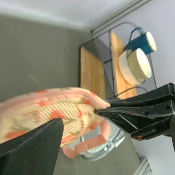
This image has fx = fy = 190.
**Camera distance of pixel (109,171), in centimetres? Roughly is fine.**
~69 centimetres

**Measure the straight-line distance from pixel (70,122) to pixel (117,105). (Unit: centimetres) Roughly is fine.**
~8 centimetres

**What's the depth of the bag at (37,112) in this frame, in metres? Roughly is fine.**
~0.24 metres

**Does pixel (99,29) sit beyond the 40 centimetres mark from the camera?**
yes

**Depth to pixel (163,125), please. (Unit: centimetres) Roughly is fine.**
~28 centimetres

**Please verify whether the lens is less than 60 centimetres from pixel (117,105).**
yes

